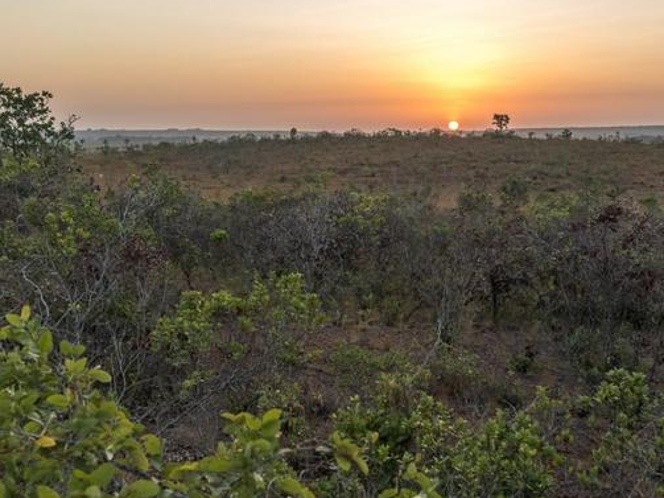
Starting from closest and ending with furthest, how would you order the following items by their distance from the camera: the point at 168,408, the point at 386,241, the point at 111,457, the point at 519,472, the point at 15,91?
the point at 111,457 < the point at 519,472 < the point at 168,408 < the point at 386,241 < the point at 15,91

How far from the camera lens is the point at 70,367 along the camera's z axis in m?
1.69

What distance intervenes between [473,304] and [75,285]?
515cm

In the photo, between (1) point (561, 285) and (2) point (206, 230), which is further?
(2) point (206, 230)

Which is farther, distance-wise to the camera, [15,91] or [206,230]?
[15,91]

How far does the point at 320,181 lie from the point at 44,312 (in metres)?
10.1

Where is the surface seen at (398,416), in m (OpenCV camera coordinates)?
(0.44, 1.12, 4.17)

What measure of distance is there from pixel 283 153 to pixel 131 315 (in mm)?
29756

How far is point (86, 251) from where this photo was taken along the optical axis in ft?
20.9

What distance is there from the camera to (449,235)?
9947 millimetres

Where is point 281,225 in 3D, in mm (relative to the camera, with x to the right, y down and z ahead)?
(-744, -354, 9279)

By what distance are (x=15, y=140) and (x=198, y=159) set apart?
21637 millimetres

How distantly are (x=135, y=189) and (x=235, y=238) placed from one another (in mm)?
2106

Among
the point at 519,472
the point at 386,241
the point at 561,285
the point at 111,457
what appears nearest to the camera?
the point at 111,457

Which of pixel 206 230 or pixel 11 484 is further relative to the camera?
pixel 206 230

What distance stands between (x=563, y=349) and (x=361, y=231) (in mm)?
3684

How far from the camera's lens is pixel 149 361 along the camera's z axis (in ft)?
18.3

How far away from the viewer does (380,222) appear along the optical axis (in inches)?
403

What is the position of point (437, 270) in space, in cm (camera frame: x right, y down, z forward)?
(149, 30, 879)

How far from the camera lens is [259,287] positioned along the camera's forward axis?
17.4ft

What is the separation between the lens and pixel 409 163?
30343mm

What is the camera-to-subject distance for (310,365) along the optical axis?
6749mm

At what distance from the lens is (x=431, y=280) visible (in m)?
8.44
